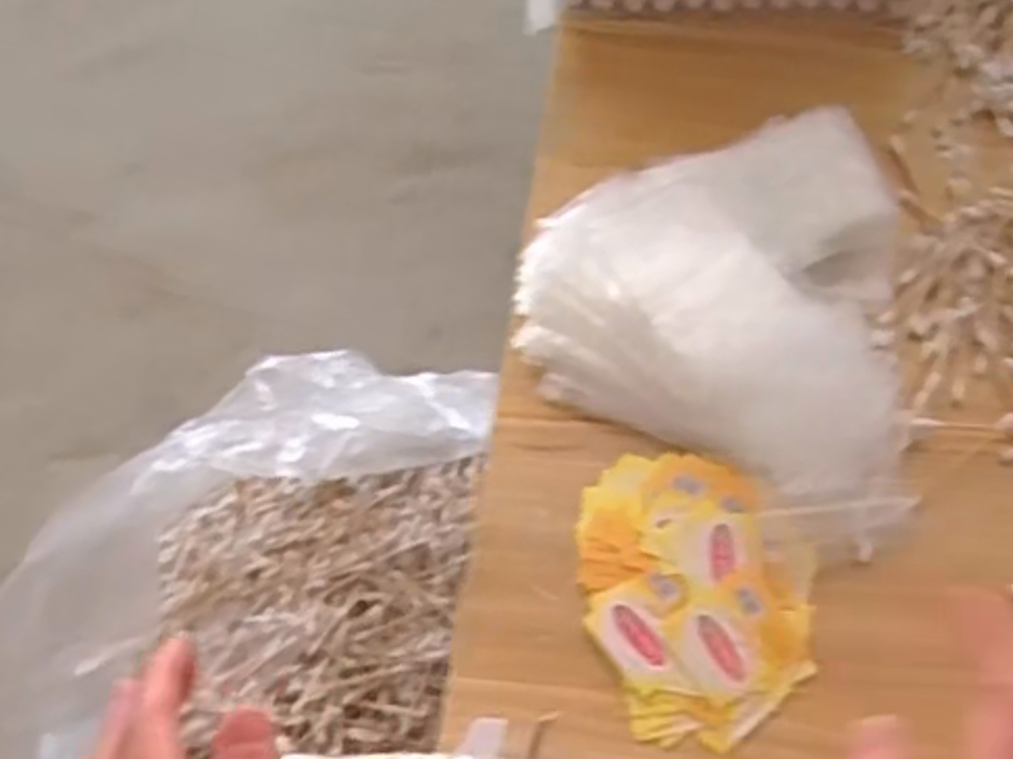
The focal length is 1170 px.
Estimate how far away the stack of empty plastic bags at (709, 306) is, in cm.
50.0
